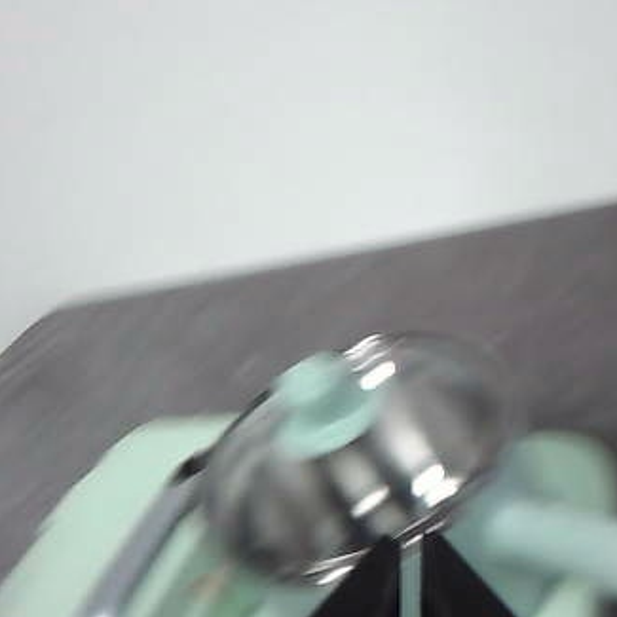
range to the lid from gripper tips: 25.4 centimetres
